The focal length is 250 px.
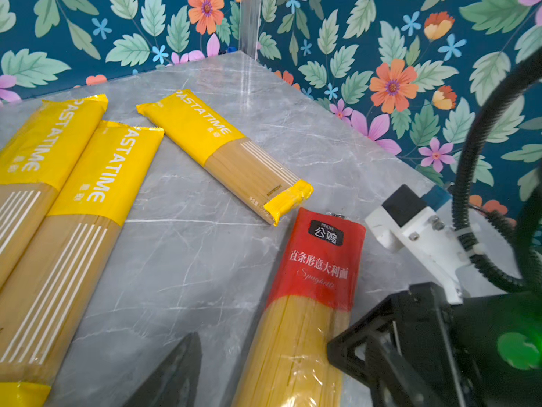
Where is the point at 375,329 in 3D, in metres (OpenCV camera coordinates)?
(0.072, 0.081, 0.165)

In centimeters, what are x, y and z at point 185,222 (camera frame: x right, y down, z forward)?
(-9.9, 2.1, 29.4)

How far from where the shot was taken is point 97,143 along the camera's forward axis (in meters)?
0.318

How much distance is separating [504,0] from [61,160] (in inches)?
22.58

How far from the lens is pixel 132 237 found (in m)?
0.275

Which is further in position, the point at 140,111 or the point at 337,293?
the point at 140,111

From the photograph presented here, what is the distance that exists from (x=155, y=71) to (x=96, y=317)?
413mm

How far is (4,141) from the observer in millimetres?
331

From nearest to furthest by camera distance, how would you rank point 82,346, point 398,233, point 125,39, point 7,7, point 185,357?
point 185,357 → point 398,233 → point 82,346 → point 7,7 → point 125,39

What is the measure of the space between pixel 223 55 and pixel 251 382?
1.903 feet

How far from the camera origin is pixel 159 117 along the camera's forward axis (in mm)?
371

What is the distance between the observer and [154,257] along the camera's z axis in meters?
0.265

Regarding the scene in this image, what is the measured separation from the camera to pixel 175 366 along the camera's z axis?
0.073 meters

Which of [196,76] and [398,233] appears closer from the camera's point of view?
[398,233]

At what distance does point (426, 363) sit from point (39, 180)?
0.356 meters

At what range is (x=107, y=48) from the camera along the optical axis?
0.445 meters

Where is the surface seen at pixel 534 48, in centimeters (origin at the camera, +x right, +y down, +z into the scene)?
(34.9, -19.1, 30.8)

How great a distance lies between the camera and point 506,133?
362 millimetres

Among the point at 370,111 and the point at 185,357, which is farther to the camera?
the point at 370,111

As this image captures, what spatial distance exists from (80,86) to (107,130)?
0.169 m

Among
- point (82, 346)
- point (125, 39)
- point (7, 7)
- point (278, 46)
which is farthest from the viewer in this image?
point (278, 46)

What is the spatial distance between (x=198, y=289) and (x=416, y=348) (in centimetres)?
19.5

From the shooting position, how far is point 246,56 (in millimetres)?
571
